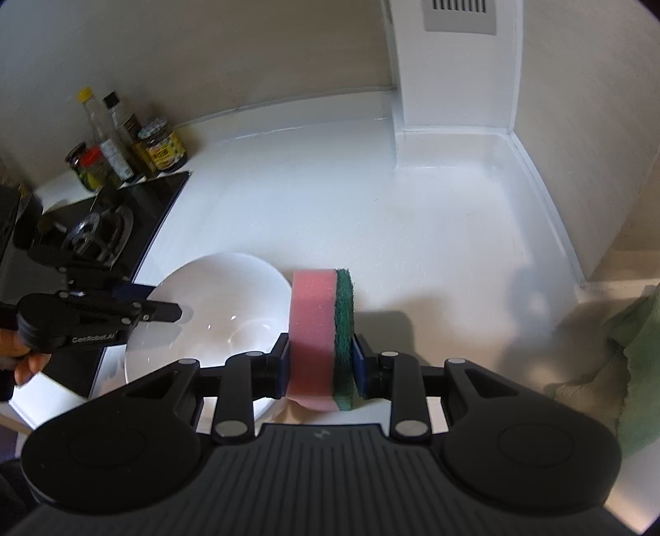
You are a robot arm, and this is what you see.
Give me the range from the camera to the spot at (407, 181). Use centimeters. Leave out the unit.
37.7

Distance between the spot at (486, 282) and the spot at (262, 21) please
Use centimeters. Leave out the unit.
48.2

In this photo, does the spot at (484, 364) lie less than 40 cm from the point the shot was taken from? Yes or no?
Yes

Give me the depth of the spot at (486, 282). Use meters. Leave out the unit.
0.272

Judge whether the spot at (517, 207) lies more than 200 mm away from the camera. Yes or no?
Yes

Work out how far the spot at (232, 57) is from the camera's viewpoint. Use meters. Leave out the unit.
0.419

